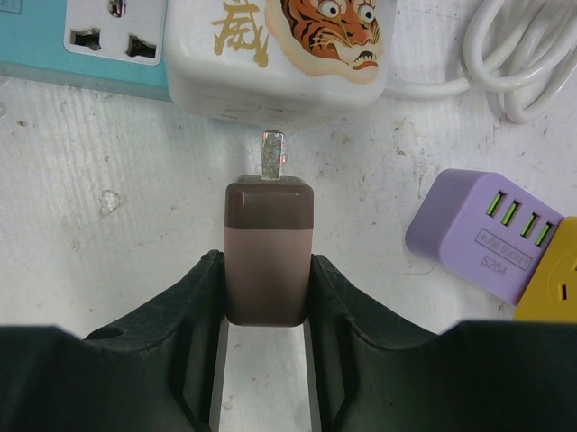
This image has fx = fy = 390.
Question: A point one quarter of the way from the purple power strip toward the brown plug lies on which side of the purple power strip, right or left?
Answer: Left.

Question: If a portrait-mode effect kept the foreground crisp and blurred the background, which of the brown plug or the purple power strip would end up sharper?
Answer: The brown plug.

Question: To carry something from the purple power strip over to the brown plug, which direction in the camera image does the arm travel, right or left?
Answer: Left.

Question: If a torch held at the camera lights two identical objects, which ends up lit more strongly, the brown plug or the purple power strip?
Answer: The brown plug.

